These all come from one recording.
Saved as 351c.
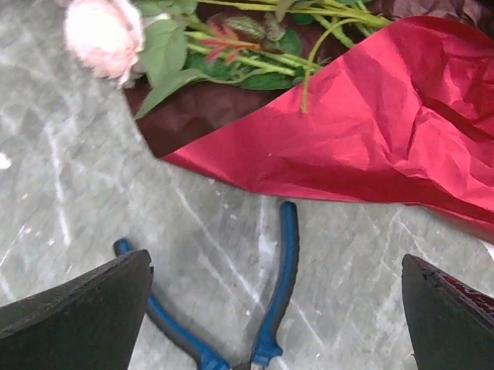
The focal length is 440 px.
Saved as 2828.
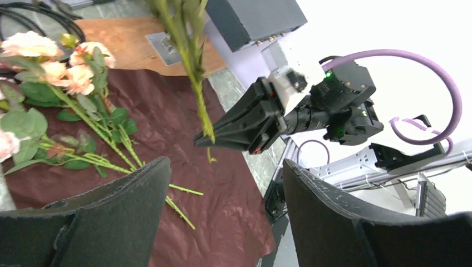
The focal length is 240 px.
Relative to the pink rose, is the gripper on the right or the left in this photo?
right

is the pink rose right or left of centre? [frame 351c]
left

